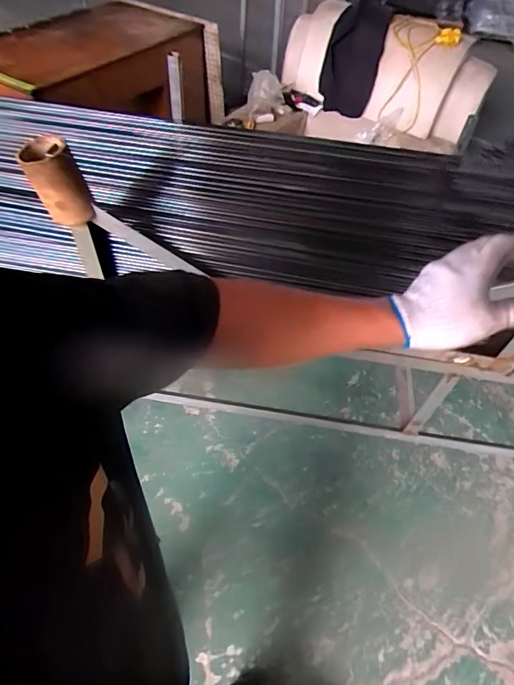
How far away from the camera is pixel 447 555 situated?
1.526m

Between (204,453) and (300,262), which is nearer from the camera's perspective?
(300,262)

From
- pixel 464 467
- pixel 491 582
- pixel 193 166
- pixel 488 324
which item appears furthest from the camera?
pixel 464 467

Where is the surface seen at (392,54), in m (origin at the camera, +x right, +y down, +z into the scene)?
(0.628, -1.338, 2.019)

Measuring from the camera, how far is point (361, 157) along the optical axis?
1.199m

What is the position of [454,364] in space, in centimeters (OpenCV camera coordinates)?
(46.7, 5.1, 103.0)

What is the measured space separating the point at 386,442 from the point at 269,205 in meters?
1.132

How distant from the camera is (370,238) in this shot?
1.019 meters

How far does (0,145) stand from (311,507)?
1530 millimetres

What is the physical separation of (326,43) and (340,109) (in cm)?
30.9

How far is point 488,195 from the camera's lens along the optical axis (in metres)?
1.120

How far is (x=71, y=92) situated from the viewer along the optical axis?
2278 mm

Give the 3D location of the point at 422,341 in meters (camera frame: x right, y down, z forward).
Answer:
(0.180, -0.002, 0.472)

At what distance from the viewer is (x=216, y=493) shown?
1614mm

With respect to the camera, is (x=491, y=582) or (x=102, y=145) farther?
(x=491, y=582)

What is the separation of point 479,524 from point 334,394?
0.726m

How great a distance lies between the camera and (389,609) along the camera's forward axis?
4.624ft

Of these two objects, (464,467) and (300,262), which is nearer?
(300,262)

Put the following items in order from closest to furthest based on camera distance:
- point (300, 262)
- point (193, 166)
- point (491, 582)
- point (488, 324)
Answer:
point (488, 324), point (300, 262), point (193, 166), point (491, 582)

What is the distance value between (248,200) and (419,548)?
1309mm

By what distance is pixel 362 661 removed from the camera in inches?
50.23

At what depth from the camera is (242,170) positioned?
1.142m

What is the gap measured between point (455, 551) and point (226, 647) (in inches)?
33.10
